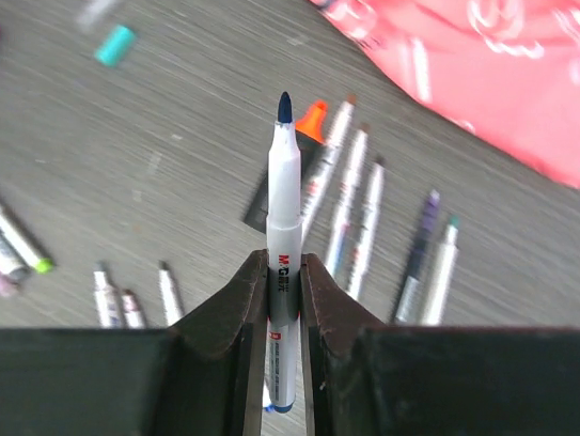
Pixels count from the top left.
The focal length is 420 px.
point column 36, row 26 z distance from camera ... 0.307m
point column 393, row 153 depth ... 0.296m
point column 106, row 78 depth ... 0.305m
point column 106, row 78 ↔ point column 393, row 153 distance ... 0.216m
point column 496, row 180 depth beyond point column 297, row 207 ... 0.180m
spatial distance point column 385, row 169 to point column 297, row 207 ... 0.197m
spatial distance point column 213, row 325 to point column 36, row 26 ... 0.328m
